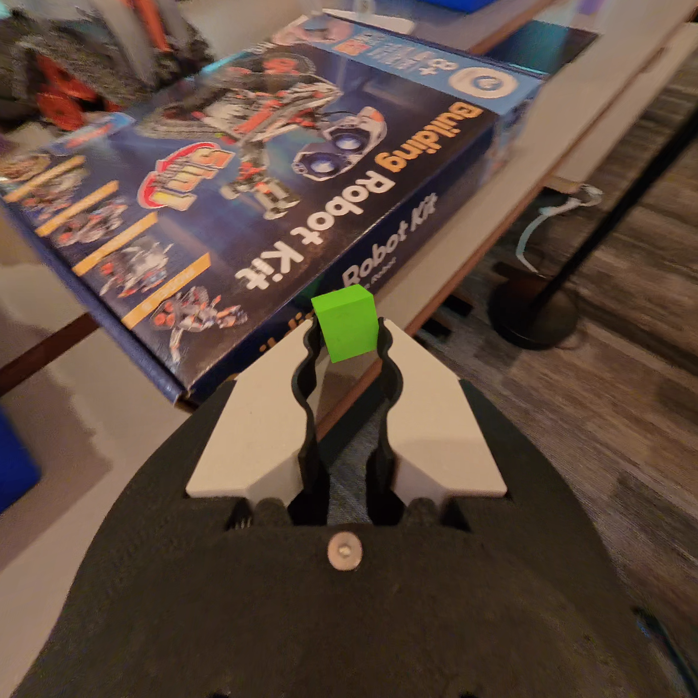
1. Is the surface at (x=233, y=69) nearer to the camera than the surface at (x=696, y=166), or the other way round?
The surface at (x=233, y=69) is closer to the camera.
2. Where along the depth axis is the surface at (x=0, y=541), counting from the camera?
Roughly 14.3 cm from the viewpoint.
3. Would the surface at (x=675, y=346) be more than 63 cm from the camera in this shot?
Yep
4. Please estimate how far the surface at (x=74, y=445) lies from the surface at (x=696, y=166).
That's roughly 322.2 cm.
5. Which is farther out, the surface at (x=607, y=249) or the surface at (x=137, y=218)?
It would be the surface at (x=607, y=249).
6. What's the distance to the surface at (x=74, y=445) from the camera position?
Roughly 16.4 cm from the viewpoint.
